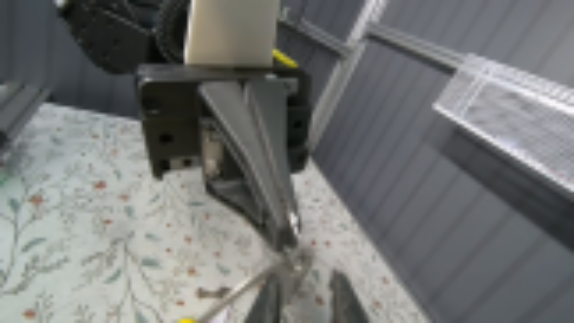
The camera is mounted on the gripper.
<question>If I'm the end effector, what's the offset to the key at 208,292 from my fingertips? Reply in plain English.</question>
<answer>5.5 inches to the left, 10.1 inches down and 6.7 inches forward in the gripper frame.</answer>
